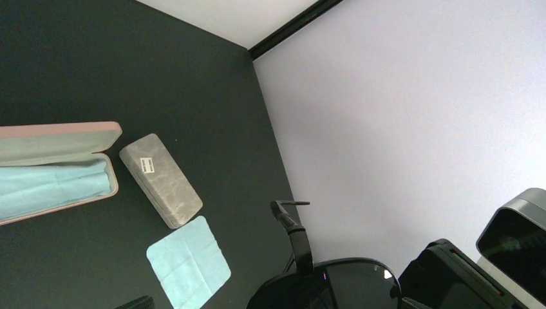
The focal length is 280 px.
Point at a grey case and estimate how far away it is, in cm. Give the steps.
Location: (145, 156)
Opposite edges: (135, 141), (189, 219)
Apparent span = sqrt((189 - 135)^2 + (219 - 141)^2) = 95 px
True span: about 15.8 cm
Depth = focal length * true span / apparent span = 280 * 15.8 / 95 = 46.6 cm
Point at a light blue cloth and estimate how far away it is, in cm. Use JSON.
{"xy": [188, 263], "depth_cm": 49.4}
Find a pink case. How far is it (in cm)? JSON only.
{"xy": [37, 144], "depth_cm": 32.9}
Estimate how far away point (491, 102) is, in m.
0.62
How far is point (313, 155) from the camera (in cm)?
85.6
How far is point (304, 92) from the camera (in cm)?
86.7
